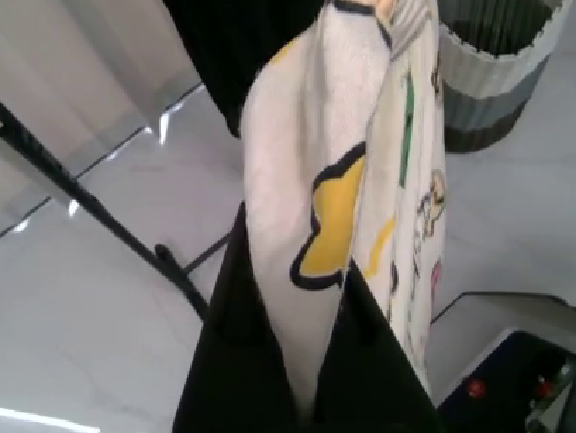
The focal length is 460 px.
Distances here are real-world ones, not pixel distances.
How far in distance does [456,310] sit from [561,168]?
62.7cm

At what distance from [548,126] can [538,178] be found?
174 millimetres

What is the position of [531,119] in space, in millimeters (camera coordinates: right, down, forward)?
(679, -273, 1353)

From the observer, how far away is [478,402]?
0.797m

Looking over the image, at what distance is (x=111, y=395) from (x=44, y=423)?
0.204 m

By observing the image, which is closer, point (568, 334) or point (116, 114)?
point (568, 334)

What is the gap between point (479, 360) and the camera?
0.833 metres

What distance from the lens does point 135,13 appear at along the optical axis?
1.323 m

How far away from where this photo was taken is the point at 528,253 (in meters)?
1.173

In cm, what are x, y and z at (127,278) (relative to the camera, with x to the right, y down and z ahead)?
(-48.6, 18.8, 133.6)

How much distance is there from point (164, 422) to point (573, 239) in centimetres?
109.9

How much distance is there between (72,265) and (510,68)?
1.292m

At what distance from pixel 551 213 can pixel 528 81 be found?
0.348m

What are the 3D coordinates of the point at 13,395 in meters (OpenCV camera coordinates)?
(-0.778, 0.509, 1.208)

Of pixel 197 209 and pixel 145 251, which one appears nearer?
pixel 145 251

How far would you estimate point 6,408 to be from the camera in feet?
3.909

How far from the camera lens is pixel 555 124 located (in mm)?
1329

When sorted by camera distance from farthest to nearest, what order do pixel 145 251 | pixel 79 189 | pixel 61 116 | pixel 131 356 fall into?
pixel 61 116, pixel 131 356, pixel 145 251, pixel 79 189

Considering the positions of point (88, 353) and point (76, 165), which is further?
point (76, 165)

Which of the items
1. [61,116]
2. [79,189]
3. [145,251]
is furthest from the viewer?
[61,116]

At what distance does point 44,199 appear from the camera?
1515mm

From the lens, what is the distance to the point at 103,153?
1.576 metres

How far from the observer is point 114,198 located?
1.500m
